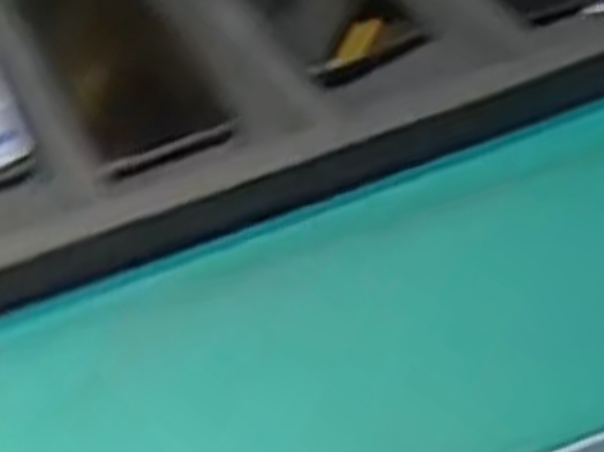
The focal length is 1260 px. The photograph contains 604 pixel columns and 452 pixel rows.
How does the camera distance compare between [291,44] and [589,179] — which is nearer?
[589,179]

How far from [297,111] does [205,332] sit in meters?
0.12

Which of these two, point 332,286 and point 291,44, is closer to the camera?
point 332,286

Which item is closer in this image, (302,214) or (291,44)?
(302,214)

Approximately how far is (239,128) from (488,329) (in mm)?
160

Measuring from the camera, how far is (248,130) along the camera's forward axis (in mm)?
627

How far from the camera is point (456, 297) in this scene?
632 millimetres

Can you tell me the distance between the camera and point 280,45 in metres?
0.68

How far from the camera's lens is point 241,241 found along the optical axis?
60.4 cm

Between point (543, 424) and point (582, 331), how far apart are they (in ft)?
0.17

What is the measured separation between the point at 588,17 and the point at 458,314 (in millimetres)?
185

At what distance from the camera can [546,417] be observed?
2.084ft

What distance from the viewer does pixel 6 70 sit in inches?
26.12

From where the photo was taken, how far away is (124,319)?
0.58 m

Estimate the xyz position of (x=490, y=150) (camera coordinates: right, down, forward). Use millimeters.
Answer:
(90, -36, 608)

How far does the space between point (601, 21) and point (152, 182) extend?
26.1 centimetres

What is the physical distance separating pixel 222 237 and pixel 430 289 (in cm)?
10.9

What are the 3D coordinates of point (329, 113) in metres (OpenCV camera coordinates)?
(0.013, -0.054, 0.609)

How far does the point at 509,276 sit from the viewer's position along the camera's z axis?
631mm

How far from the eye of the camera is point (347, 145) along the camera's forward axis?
23.45 inches

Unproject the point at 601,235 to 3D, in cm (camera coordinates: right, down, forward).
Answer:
(14.3, 0.4, 61.5)
